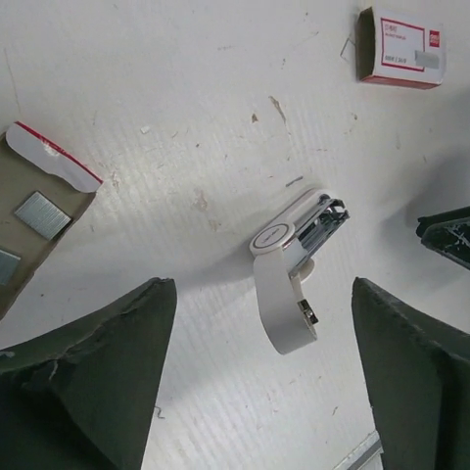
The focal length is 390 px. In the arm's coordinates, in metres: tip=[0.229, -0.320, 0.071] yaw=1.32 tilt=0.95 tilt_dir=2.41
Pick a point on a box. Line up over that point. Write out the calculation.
Box: pixel (400, 48)
Spot straight below the gripper: (204, 267)
Error right in the picture ≈ 0.120 m
Error up in the picture ≈ 0.129 m
Picture right, in the arm's axes = (cos(yaw), sin(yaw)) = (cos(1.32), sin(1.32)) = (0.248, 0.969)
Picture up, in the arm's axes = (-sin(yaw), cos(yaw)) = (-0.969, 0.248)
Move = error right · picture right + error up · picture up = 0.120 · (0.248, 0.969) + 0.129 · (-0.969, 0.248) = (-0.095, 0.148) m
New position = tip + move = (0.229, -0.320) + (-0.095, 0.148) = (0.134, -0.172) m
Length of the move = √((-0.095)² + 0.148²) = 0.176 m
Already lined up (within 0.02 m)? 0.176 ≥ 0.02, so no
